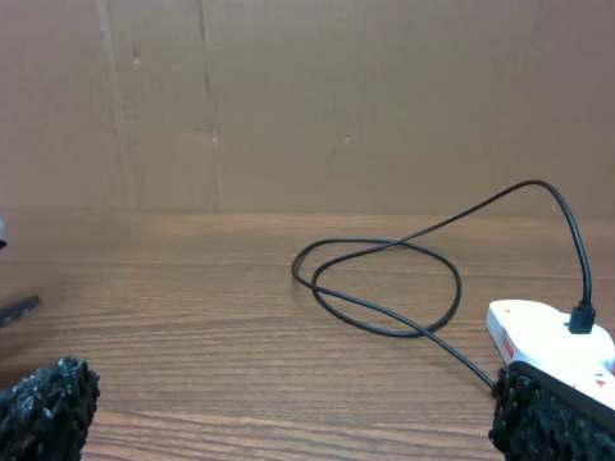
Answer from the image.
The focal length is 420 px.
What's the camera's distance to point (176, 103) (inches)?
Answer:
Approximately 22.9 in
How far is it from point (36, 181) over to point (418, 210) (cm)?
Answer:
Approximately 59.7 cm
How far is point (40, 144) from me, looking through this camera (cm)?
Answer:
Approximately 61.9 cm
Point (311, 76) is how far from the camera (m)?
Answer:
Approximately 0.556 m
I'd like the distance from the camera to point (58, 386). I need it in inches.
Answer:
Approximately 3.2 in
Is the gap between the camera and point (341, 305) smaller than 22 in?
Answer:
Yes
